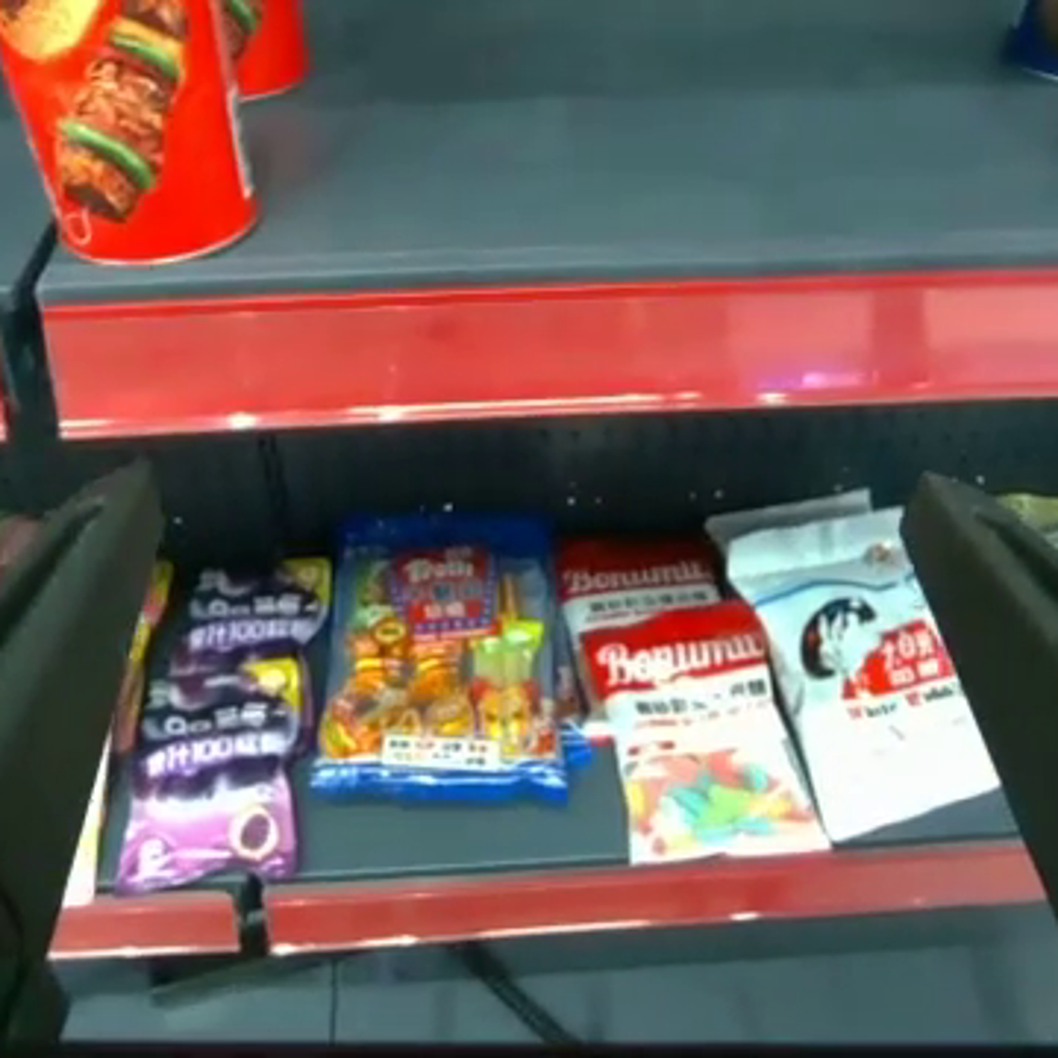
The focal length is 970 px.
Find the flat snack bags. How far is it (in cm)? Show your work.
Position in the image: (442, 662)
Edge pixels: (335, 652), (555, 661)
Size in pixels = sqrt((555 - 335)**2 + (661 - 652)**2) = 220 px
Actual size ~ 15.3 cm
Distance from the camera = focal length * actual size / size in pixels = 970 * 15.3 / 220 = 67.5 cm
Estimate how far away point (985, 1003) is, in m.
0.926
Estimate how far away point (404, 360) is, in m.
0.304
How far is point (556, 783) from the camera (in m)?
0.617
